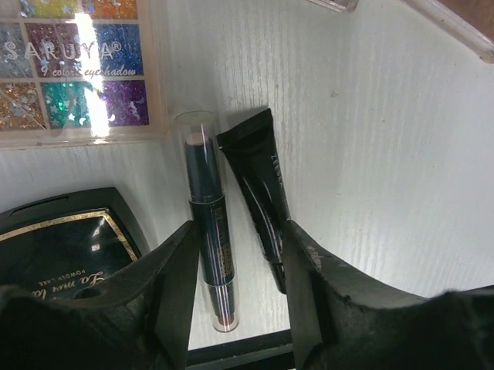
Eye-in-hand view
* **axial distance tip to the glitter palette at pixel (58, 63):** 2.9 cm
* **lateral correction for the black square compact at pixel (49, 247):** Left
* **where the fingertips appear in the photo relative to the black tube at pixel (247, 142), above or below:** Below
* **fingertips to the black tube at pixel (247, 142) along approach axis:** 2.1 cm
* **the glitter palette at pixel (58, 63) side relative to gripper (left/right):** Left
